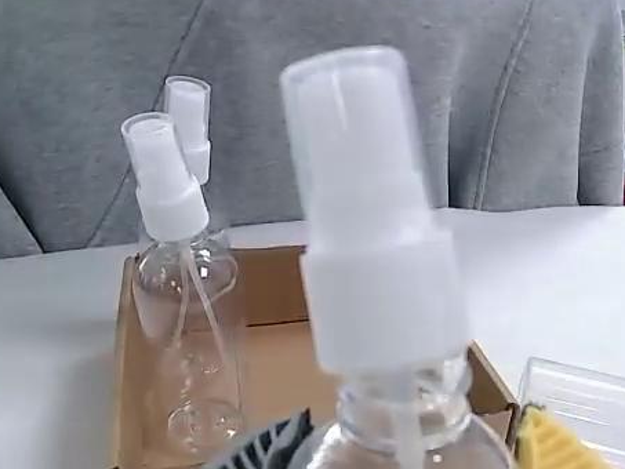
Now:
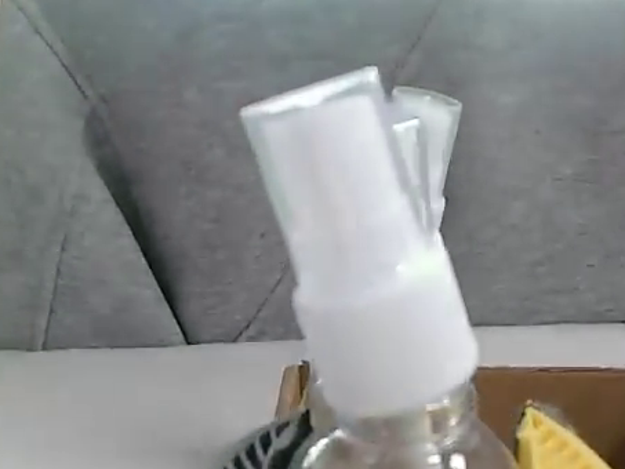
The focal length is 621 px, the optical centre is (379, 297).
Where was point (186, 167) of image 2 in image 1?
[26, 110]
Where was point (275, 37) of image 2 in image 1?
[86, 9]
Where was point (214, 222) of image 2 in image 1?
[54, 153]
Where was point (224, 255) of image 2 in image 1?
[66, 179]
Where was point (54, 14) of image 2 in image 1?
out of view
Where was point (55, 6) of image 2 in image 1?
out of view
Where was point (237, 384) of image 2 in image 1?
[90, 277]
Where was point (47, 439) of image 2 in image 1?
out of view
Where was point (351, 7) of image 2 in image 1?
out of view
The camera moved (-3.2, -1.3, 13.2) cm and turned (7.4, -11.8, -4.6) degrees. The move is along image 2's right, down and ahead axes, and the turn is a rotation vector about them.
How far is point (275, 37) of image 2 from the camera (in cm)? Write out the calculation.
Same point in image 1: (86, 9)
Lens distortion: small
Without the rotation = (86, 9) rotated by (-7.4, 11.8, 4.6) degrees = (258, 102)
Shift in y = 102 - 37 = 65 px
Pixels from centre = 102 - 297 = -195 px
Depth = (focal length * move down - pixels from centre * move ahead) / shift = (621 * (-1.3) - (-195) * 13.2) / 65 = (-807.3 - (-2574)) / 65 = 1766.7 / 65 = 27.2 cm
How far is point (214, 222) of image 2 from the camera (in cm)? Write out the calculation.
Same point in image 1: (54, 153)
Lens distortion: small
Without the rotation = (54, 153) rotated by (-7.4, 11.8, 4.6) degrees = (216, 225)
Shift in y = 225 - 222 = 3 px, too small to triangulate
Depth by eye ~ 31.9 cm
